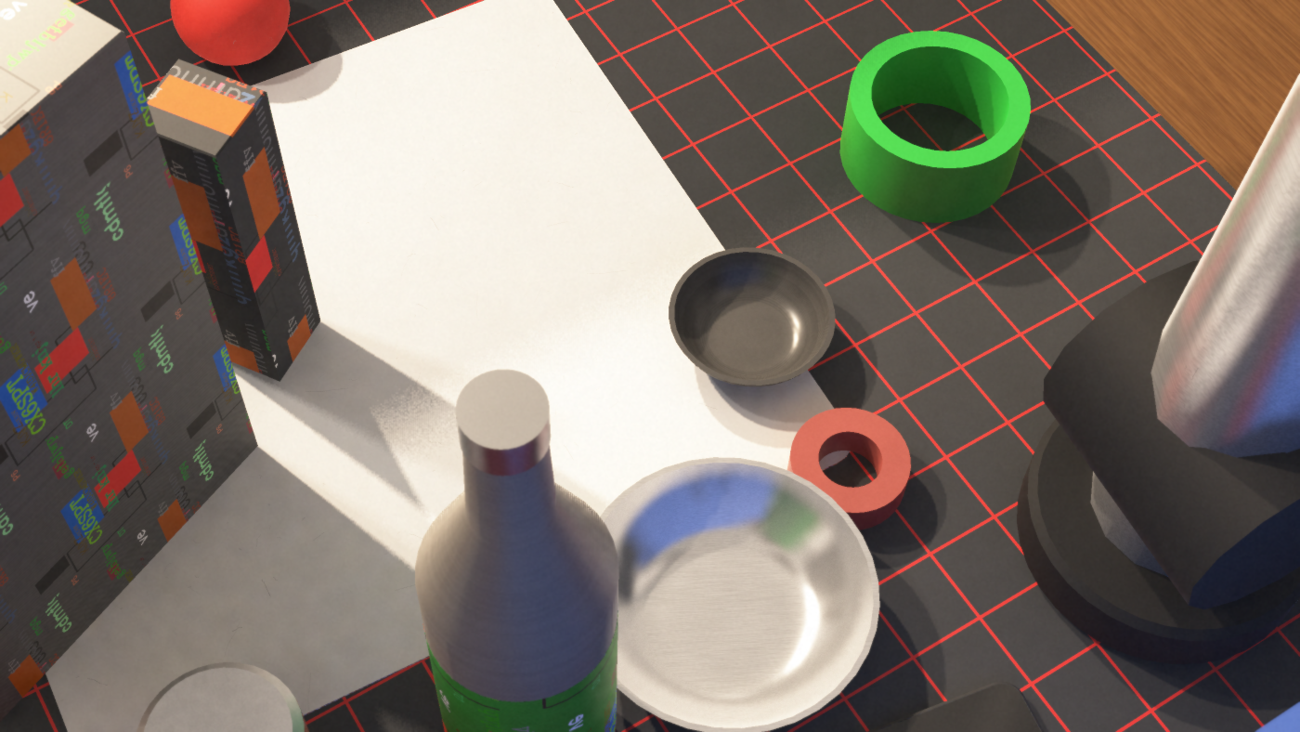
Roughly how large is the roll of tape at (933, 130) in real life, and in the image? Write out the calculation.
True size ≈ 11.0 cm
Edge pixels: (915, 220), (953, 34)
Apparent size = √((953 − 915)² + (220 − 34)²) = 190 px
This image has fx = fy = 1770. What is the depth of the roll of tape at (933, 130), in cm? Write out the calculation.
Distance from the camera = focal length × true size / apparent size = 1770 × 11.0 / 190 = 102.5 cm
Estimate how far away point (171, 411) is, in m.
0.81
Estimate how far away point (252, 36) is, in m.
1.00
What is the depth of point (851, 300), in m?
0.96
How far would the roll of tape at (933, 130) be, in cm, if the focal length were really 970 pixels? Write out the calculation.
Distance from the camera = focal length × true size / apparent size = 970 × 11.0 / 190 = 56.2 cm
